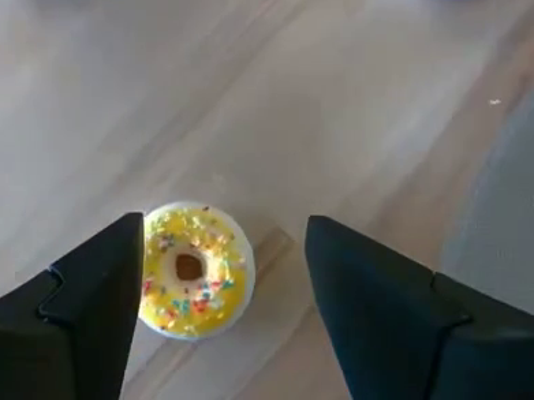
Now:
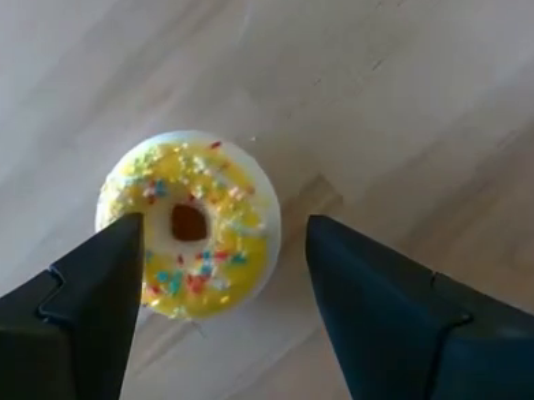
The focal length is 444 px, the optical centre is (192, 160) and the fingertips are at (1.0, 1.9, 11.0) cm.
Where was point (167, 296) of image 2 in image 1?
[179, 318]
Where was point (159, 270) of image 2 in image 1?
[172, 299]
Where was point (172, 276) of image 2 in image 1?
[182, 302]
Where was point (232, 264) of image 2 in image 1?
[224, 288]
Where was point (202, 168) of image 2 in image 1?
[198, 224]
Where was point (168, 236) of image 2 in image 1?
[175, 277]
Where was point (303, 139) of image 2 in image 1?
[263, 204]
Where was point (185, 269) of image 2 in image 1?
[190, 297]
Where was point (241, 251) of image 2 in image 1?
[229, 279]
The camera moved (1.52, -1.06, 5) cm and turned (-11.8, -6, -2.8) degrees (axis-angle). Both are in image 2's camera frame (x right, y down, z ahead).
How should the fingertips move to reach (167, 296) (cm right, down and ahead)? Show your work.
Match in image 1: (179, 318)
Lens distortion: small
Corrected for the turn = (179, 318) rotated by (11.8, 6, 2.8) degrees = (220, 221)
Disparity in y = 221 − 296 = -75 px
Pixels from centre = 221 − 160 = 61 px
Depth = (focal length × move down − pixels from centre × move ahead) ÷ disparity = (444 × (-1.06) − 61 × 5) ÷ (-75) = (-470.64 − 305) ÷ (-75) = -775.64 ÷ (-75) = 10.3 cm
Right of the camera = (x − centre x) × depth ÷ focal length = (167 − 192) × 10.3 ÷ 444 = -0.6 cm
Down from the camera = (y − centre y) × depth ÷ focal length = (296 − 160) × 10.3 ÷ 444 = 3.2 cm
From the fingertips = (right, down, depth) − fingertips = (-0.6, 3.2, 10.3) − (1.0, 1.9, 11.0) = (-1.6, 1.3, -0.7) cm
Between the fingers? yes
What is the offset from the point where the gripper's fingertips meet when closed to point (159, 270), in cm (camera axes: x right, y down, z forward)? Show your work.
Match in image 1: (172, 299)
Lens distortion: small
Corrected for the turn = (172, 299) rotated by (11.8, 6, 2.8) degrees = (214, 203)
Disparity in y = 203 − 270 = -67 px
Pixels from centre = 203 − 160 = 43 px
Depth = (focal length × move down − pixels from centre × move ahead) ÷ disparity = (444 × (-1.06) − 43 × 5) ÷ (-67) = (-470.64 − 215) ÷ (-67) = -685.64 ÷ (-67) = 10.2 cm
Right of the camera = (x − centre x) × depth ÷ focal length = (159 − 192) × 10.2 ÷ 444 = -0.8 cm
Down from the camera = (y − centre y) × depth ÷ focal length = (270 − 160) × 10.2 ÷ 444 = 2.5 cm
From the fingertips = (right, down, depth) − fingertips = (-0.8, 2.5, 10.2) − (1.0, 1.9, 11.0) = (-1.8, 0.6, -0.8) cm
Between the fingers? yes
